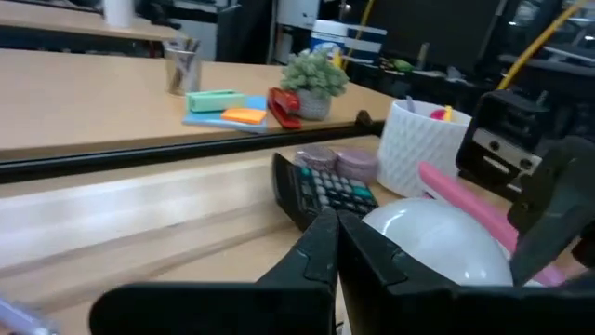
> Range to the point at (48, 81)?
Approximately 663 millimeters.
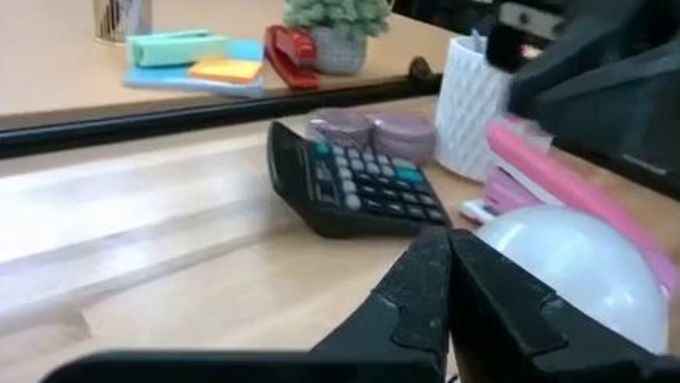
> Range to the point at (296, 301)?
Approximately 315 millimeters.
